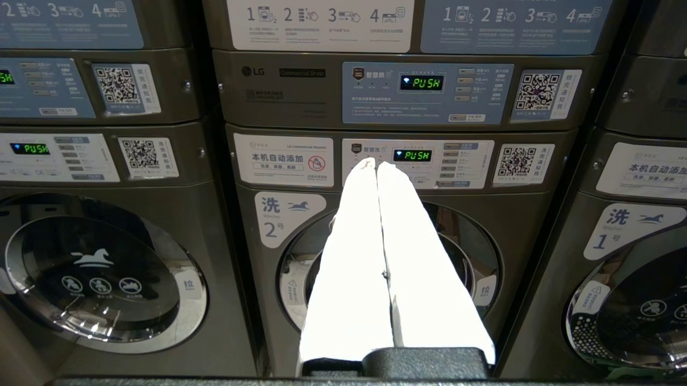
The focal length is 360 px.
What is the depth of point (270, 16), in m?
0.535
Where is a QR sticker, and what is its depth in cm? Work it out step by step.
Pixel: (148, 154)
Edges: (125, 158), (174, 156)
Span in the image = √((174 - 125)² + (158 - 156)²) = 49 px
Real span ≈ 9.4 cm
Depth = focal length × real span / span in the image = 360 × 9.4 / 49 = 69.1 cm
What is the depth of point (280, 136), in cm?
64.4
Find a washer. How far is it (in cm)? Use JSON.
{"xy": [122, 296], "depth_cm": 91.7}
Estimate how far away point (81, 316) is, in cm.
96.6
